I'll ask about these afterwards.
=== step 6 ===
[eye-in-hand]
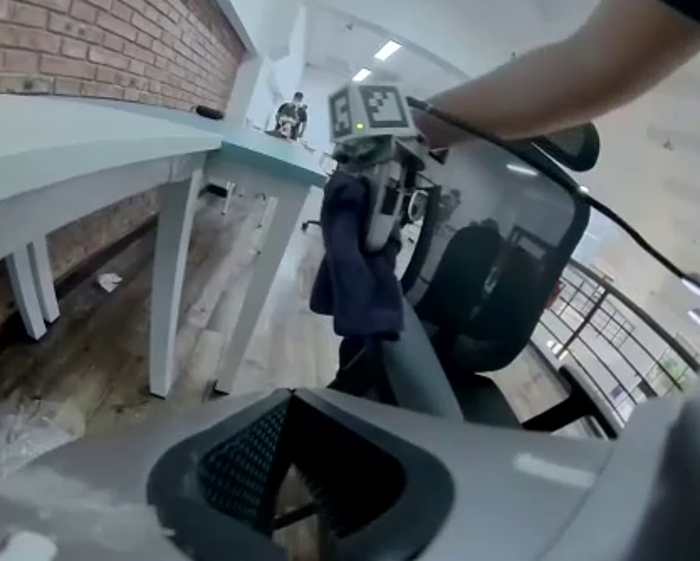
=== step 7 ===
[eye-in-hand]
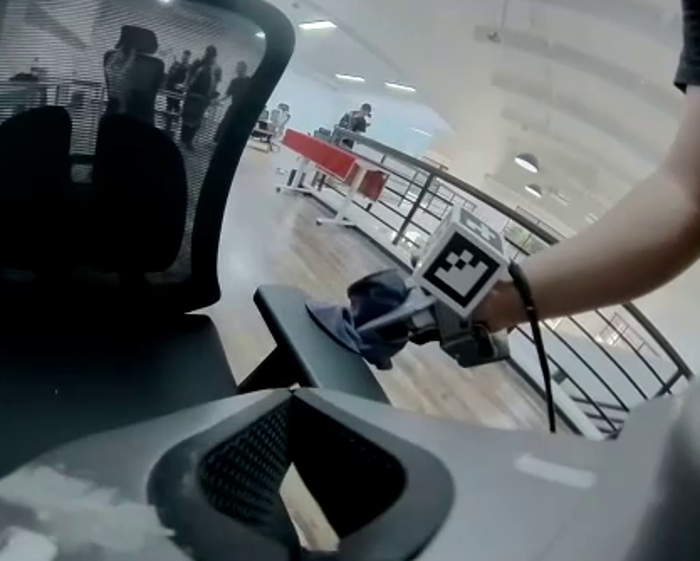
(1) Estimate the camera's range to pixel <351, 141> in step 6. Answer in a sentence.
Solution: Pixel <351, 141> in step 6 has a depth from the camera of 0.258 m.
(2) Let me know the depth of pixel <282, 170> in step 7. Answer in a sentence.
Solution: Looking through the camera, pixel <282, 170> in step 7 is about 3.681 m away.
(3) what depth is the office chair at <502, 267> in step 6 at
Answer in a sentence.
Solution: Looking through the camera, the office chair at <502, 267> in step 6 is about 0.583 m away.
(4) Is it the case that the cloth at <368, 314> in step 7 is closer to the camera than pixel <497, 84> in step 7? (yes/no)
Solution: Yes.
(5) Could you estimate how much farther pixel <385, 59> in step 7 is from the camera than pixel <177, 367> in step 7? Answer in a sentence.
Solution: Compared with pixel <177, 367> in step 7, pixel <385, 59> in step 7 is farther from the lens by 2.365 m.
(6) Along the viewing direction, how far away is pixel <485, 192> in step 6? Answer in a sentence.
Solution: The photo places pixel <485, 192> in step 6 at a depth of 0.535 m.
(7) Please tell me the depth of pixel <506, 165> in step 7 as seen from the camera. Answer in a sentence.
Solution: The depth at pixel <506, 165> in step 7 is 4.708 m.
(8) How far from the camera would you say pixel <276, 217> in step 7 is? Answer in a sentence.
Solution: Seen from the camera, pixel <276, 217> in step 7 lies at a depth of 2.220 m.
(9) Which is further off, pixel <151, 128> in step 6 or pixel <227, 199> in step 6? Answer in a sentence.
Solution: Between pixel <151, 128> in step 6 and pixel <227, 199> in step 6, the more distant from the lens is pixel <227, 199> in step 6.
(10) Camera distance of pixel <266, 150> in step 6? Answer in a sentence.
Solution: The camera sees pixel <266, 150> in step 6 at a depth of 0.471 m.
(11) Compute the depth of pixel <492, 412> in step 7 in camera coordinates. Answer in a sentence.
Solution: The distance from the camera to pixel <492, 412> in step 7 is 1.462 m.
